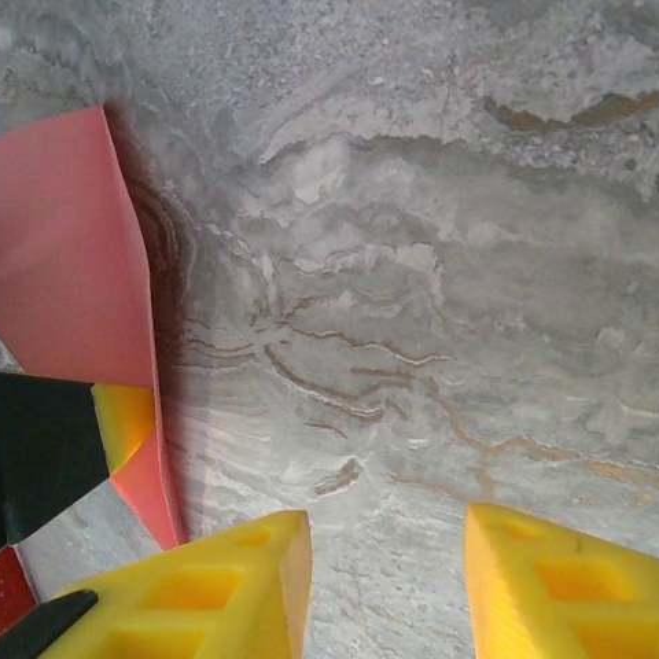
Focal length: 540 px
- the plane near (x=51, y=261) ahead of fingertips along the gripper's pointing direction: 15.9 centimetres
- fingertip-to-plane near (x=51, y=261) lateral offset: left by 14.8 centimetres
